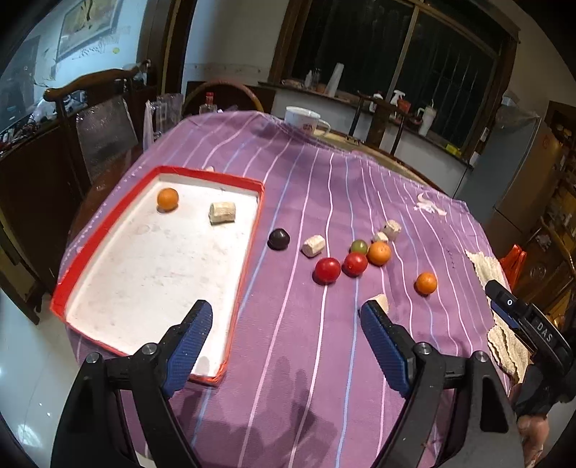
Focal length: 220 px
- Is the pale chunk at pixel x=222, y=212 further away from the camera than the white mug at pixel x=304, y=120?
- no
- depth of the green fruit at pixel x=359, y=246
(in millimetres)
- About 309 millimetres from the camera.
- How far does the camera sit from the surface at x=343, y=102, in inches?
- Close to 54.3 inches.
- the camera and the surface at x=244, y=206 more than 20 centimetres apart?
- yes
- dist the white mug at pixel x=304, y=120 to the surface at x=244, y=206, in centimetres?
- Looks like 36.1 centimetres.
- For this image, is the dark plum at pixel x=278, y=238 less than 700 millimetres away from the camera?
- yes
